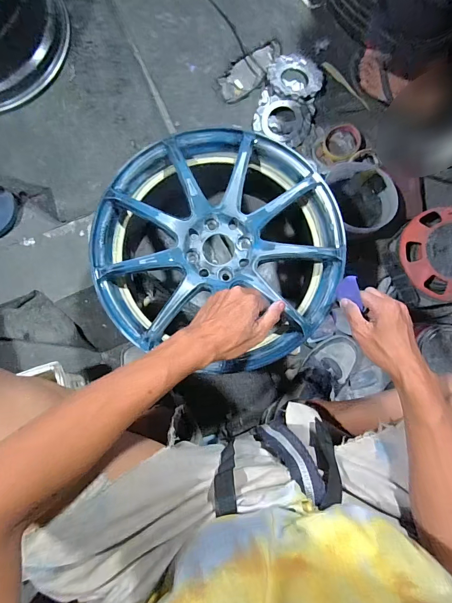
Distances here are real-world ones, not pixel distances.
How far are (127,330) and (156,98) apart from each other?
0.620m

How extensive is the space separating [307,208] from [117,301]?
1.272 feet

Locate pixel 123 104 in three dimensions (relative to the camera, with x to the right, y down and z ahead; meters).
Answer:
(-0.255, -0.491, 0.809)

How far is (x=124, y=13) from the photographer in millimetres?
832

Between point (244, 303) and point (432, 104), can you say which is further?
point (432, 104)

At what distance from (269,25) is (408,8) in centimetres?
41.1

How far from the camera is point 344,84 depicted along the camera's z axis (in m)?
0.800

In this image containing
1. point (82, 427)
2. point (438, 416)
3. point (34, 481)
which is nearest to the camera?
point (34, 481)

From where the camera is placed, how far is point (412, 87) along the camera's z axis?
0.731 meters

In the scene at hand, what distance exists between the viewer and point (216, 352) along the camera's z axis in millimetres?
378

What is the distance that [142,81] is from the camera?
81.3 cm

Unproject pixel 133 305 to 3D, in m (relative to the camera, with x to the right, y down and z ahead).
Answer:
(-0.167, 0.007, 0.584)

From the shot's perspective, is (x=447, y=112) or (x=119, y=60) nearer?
(x=447, y=112)

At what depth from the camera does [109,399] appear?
300 mm

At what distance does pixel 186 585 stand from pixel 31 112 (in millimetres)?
996

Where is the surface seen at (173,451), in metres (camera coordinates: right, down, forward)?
(-0.071, 0.203, 0.439)

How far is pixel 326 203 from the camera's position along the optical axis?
575 millimetres

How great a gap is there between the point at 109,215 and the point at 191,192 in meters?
0.152

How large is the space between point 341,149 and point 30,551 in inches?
35.61

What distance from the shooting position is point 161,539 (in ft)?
1.162

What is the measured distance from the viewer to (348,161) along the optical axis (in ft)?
2.520

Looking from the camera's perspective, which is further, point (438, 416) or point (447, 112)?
point (447, 112)

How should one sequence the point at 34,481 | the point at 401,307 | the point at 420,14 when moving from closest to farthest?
the point at 34,481, the point at 401,307, the point at 420,14
